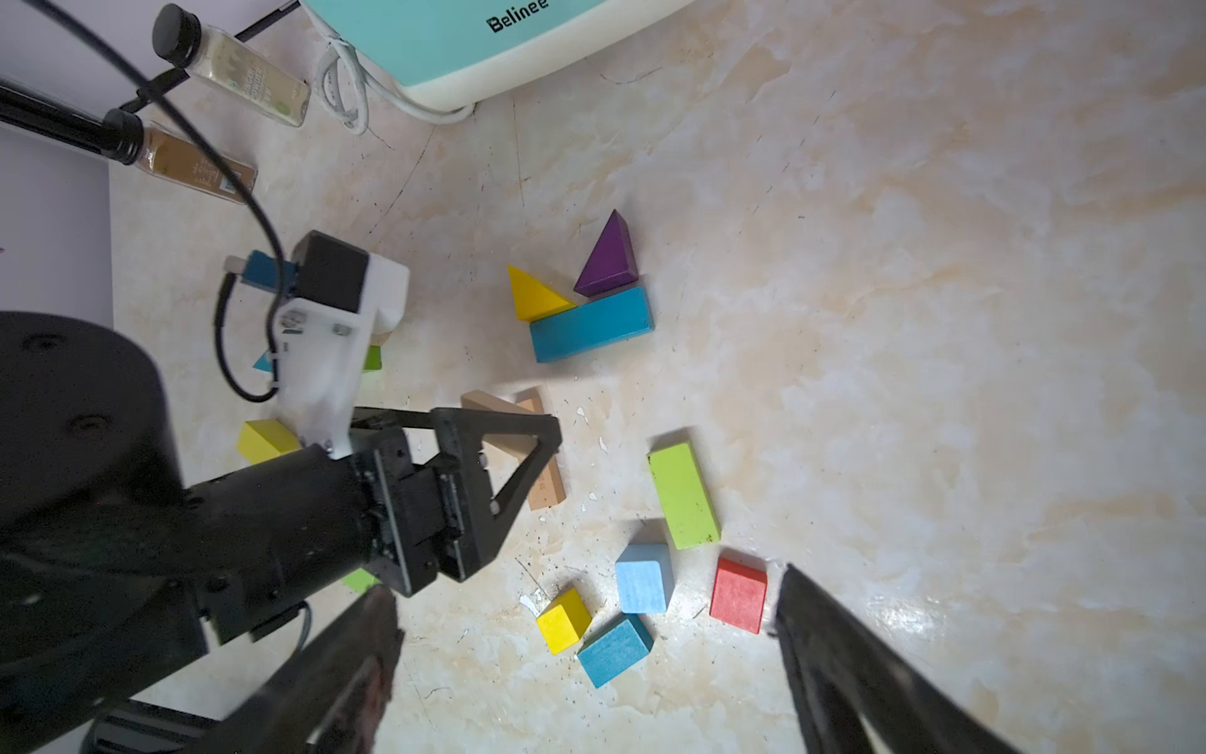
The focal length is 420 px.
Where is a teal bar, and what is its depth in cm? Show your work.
Pixel: (617, 318)
Endpoints: (533, 344), (648, 307)
Size in the image = √((648 − 533)² + (344 − 307)²) = 121 px
True size ≈ 9.0 cm
Depth = focal length × true size / size in the image = 420 × 9.0 / 121 = 31.2 cm
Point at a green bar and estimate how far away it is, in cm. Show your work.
Pixel: (672, 464)
Endpoints: (661, 504), (705, 490)
Size in the image = √((705 − 661)² + (504 − 490)²) = 46 px
True size ≈ 3.0 cm
Depth = focal length × true size / size in the image = 420 × 3.0 / 46 = 27.4 cm
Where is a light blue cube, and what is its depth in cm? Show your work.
Pixel: (642, 567)
Endpoints: (617, 579), (673, 579)
Size in the image = 673 − 617 = 56 px
True size ≈ 3.6 cm
Depth = focal length × true size / size in the image = 420 × 3.6 / 56 = 27.0 cm
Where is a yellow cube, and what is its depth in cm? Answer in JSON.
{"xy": [563, 624], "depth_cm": 29.5}
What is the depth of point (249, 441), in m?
0.416
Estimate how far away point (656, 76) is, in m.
0.311
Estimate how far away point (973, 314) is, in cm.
23.9
